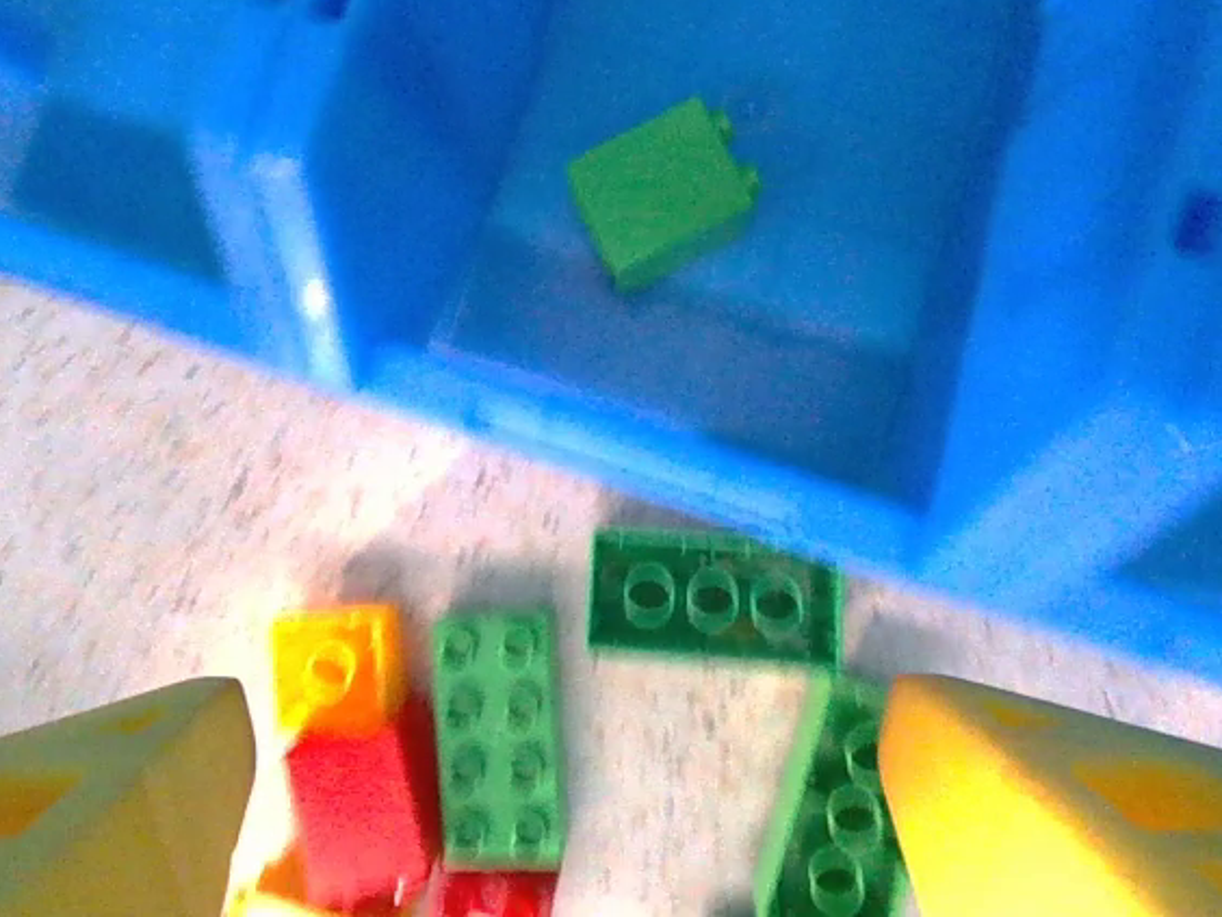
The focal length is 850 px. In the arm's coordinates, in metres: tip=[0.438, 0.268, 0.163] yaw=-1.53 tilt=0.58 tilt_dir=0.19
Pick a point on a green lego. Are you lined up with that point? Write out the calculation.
Green lego: at (668, 592)
Going straight down, the gripper lands at: (614, 594)
Error right in the picture ≈ 0.014 m
Error up in the picture ≈ 0.000 m
Picture right, in the arm's axes = (cos(yaw), sin(yaw)) = (cos(-1.53), sin(-1.53)) = (0.041, -0.999)
Picture up, in the arm's axes = (-sin(yaw), cos(yaw)) = (0.999, 0.041)
Move = error right × picture right + error up × picture up = 0.014 × (0.041, -0.999) + 0.000 × (0.999, 0.041) = (0.001, -0.014) m
New position = tip + move = (0.438, 0.268) + (0.001, -0.014) = (0.439, 0.254) m
Length of the move = √(0.001² + (-0.014)²) = 0.014 m
Lined up (within 0.02 m)? 0.014 < 0.02, so yes
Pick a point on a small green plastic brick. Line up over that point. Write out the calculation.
Small green plastic brick: at (664, 191)
Going straight down, the gripper lands at: (614, 594)
Error right in the picture ≈ 0.015 m
Error up in the picture ≈ 0.101 m
Picture right, in the arm's axes = (cos(yaw), sin(yaw)) = (cos(-1.53), sin(-1.53)) = (0.041, -0.999)
Picture up, in the arm's axes = (-sin(yaw), cos(yaw)) = (0.999, 0.041)
Move = error right × picture right + error up × picture up = 0.015 × (0.041, -0.999) + 0.101 × (0.999, 0.041) = (0.102, -0.011) m
New position = tip + move = (0.438, 0.268) + (0.102, -0.011) = (0.540, 0.257) m
Length of the move = √(0.102² + (-0.011)²) = 0.103 m
Lined up before the move (within 0.02 m)? 0.103 ≥ 0.02, so no
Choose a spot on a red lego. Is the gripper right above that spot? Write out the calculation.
Red lego: at (365, 792)
Going straight down, the gripper lands at: (614, 594)
Error right in the picture ≈ -0.063 m
Error up in the picture ≈ -0.048 m
Picture right, in the arm's axes = (cos(yaw), sin(yaw)) = (cos(-1.53), sin(-1.53)) = (0.041, -0.999)
Picture up, in the arm's axes = (-sin(yaw), cos(yaw)) = (0.999, 0.041)
Move = error right × picture right + error up × picture up = -0.063 × (0.041, -0.999) + (-0.048) × (0.999, 0.041) = (-0.051, 0.061) m
New position = tip + move = (0.438, 0.268) + (-0.051, 0.061) = (0.387, 0.329) m
Length of the move = √((-0.051)² + 0.061²) = 0.080 m
Lined up (within 0.02 m)? 0.080 ≥ 0.02, so no
